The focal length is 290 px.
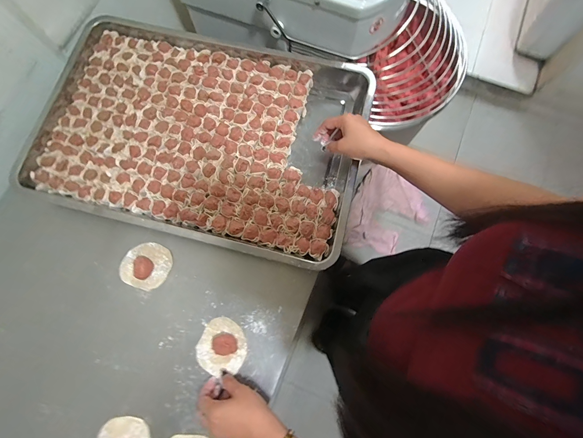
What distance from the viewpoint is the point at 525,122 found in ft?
4.86

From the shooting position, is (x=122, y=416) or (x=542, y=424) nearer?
(x=542, y=424)

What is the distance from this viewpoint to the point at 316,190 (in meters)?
0.50

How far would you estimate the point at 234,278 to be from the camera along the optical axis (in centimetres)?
51.3

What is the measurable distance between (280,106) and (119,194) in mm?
333

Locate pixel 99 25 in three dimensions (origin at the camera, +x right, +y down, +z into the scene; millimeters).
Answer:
(-389, -393, 581)

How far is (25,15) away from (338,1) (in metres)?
0.56

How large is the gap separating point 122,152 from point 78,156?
3.14 inches

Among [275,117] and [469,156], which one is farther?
[469,156]

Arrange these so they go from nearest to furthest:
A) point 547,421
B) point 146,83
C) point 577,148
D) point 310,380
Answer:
point 547,421 → point 146,83 → point 310,380 → point 577,148

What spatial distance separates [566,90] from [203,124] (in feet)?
5.49

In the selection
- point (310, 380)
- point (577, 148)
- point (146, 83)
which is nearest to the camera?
point (146, 83)

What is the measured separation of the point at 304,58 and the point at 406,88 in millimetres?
309

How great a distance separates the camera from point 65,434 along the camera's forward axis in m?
0.46

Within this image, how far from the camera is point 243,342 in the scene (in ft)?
1.61

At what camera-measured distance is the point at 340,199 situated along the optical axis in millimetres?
513

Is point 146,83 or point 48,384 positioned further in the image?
point 146,83

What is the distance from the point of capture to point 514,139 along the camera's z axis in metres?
1.54

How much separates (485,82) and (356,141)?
54.45 inches

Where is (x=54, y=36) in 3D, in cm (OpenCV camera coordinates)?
(-44.8, -34.5, 54.1)

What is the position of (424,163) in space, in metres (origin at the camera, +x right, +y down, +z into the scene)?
(0.185, -0.078, 0.404)

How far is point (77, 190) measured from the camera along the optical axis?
51.6cm

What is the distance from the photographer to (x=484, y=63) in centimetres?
133.9
